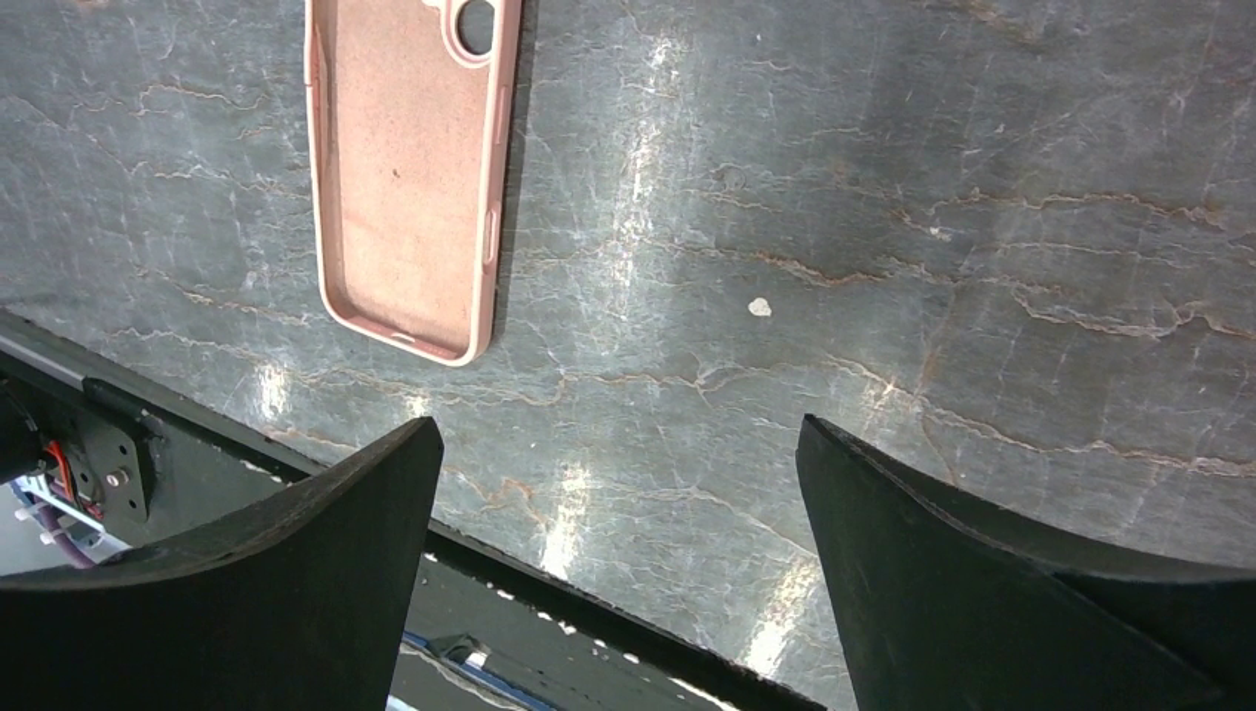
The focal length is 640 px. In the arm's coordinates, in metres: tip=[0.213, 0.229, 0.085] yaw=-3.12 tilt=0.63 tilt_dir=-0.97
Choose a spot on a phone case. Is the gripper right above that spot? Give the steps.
Phone case: at (408, 99)
Where the gripper would land: (702, 333)
Gap right in the image ≈ -0.105 m
Gap up in the image ≈ 0.075 m
Image right, in the arm's axes = (cos(yaw), sin(yaw)) = (cos(-3.12), sin(-3.12)) = (-1.000, -0.022)
Image up, in the arm's axes = (-sin(yaw), cos(yaw)) = (0.022, -1.000)
Move = gap right × image right + gap up × image up = -0.105 × (-1.000, -0.022) + 0.075 × (0.022, -1.000) = (0.107, -0.073) m
Goal = tip + move = (0.213, 0.229) + (0.107, -0.073) = (0.320, 0.156) m
Distance to move = √(0.107² + (-0.073)²) = 0.130 m
Lined up (within 0.02 m)? 0.130 ≥ 0.02, so no
